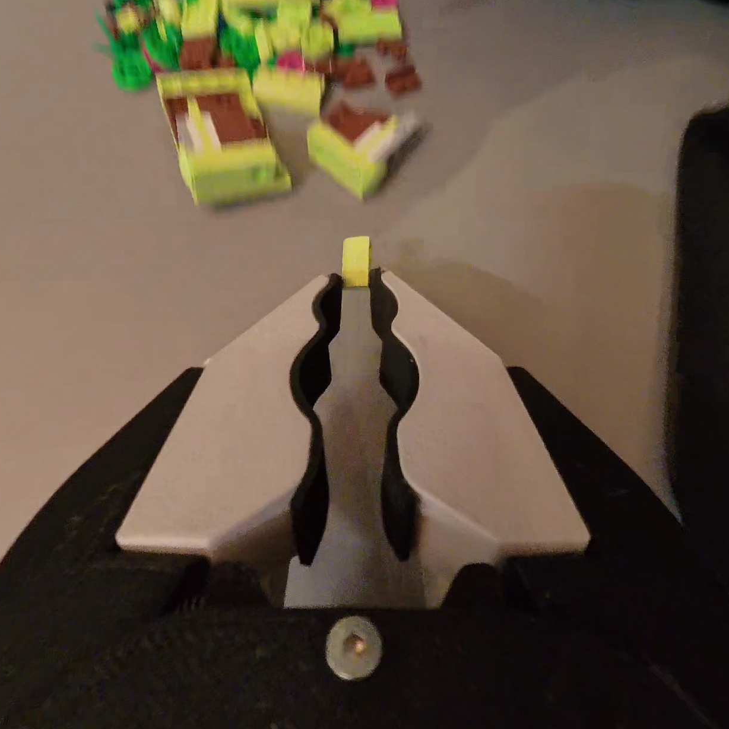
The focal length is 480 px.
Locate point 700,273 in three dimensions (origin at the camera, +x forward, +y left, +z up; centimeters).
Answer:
(18.8, -13.4, 3.7)

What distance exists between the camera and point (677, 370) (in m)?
0.19

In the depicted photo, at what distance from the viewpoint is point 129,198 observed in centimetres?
20.2

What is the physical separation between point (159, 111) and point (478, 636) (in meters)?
0.24

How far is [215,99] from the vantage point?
0.20 meters

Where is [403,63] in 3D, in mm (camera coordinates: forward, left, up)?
(231, -20, 154)

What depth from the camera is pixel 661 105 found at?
23.5 centimetres

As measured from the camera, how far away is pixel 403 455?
0.258 feet

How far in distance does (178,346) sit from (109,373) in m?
0.03

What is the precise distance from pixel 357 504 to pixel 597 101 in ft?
0.75

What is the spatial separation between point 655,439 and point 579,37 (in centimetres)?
21.2

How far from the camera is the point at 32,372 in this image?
181 millimetres

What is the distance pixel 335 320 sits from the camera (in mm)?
118

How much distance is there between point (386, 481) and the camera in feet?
0.28

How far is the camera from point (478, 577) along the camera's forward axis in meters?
0.06

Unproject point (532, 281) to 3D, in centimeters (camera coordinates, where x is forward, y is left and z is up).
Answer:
(20.4, -7.2, 3.7)

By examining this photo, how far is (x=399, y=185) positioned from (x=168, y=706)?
0.665 ft

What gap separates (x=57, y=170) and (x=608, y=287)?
9.72 inches
